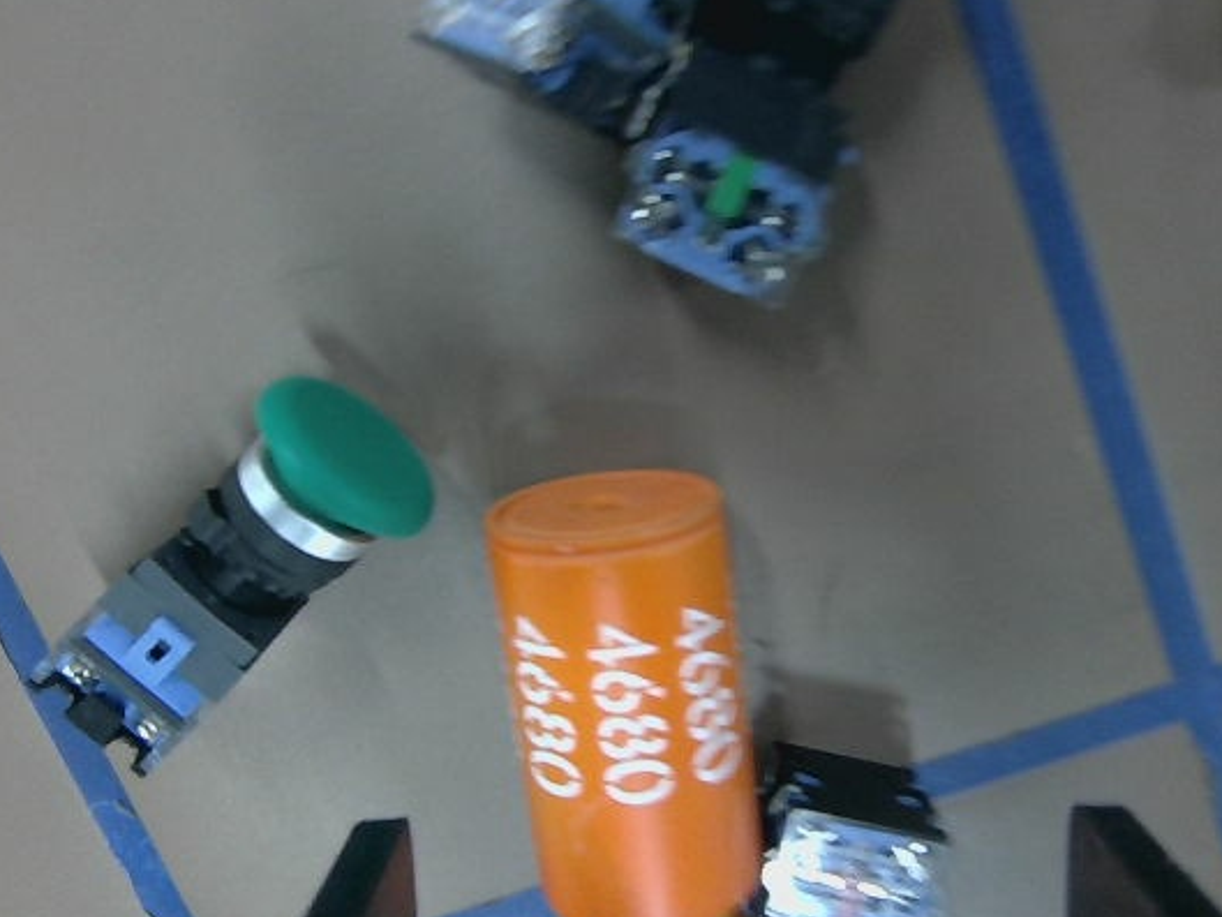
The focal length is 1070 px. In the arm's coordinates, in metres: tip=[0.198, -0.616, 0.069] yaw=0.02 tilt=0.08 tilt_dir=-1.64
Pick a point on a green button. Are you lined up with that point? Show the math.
Green button: pixel (347, 465)
Where the gripper would land: (718, 725)
Error right in the image ≈ -0.067 m
Error up in the image ≈ 0.048 m
Image right, in the arm's axes = (cos(yaw), sin(yaw)) = (cos(0.02), sin(0.02)) = (1.000, 0.020)
Image up, in the arm's axes = (-sin(yaw), cos(yaw)) = (-0.020, 1.000)
Move = error right × image right + error up × image up = -0.067 × (1.000, 0.020) + 0.048 × (-0.020, 1.000) = (-0.068, 0.047) m
New position = tip + move = (0.198, -0.616) + (-0.068, 0.047) = (0.130, -0.569) m
Distance to move = √((-0.068)² + 0.047²) = 0.083 m
Lined up (within 0.02 m)? 0.083 ≥ 0.02, so no
